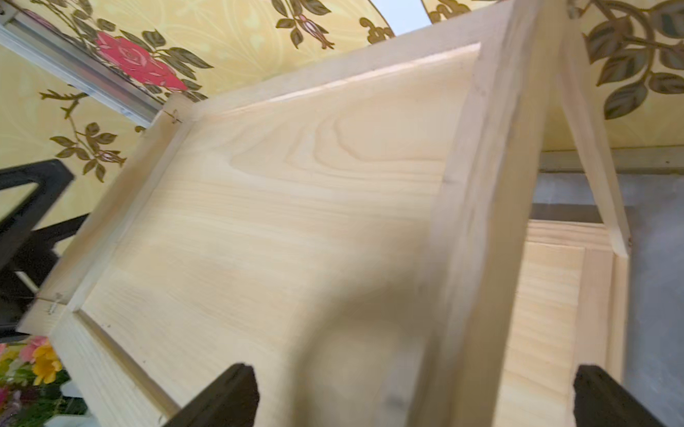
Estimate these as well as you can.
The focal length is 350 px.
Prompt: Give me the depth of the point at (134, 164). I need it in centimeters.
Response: 32.2 centimeters

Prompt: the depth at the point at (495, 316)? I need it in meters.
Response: 0.074 meters

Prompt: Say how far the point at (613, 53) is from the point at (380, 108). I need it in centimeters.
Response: 19.1 centimeters

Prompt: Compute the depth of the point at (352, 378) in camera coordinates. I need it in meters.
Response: 0.108 meters

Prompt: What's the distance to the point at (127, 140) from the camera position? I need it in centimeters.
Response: 66.1 centimeters

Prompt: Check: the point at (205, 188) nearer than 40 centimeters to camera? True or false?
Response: true

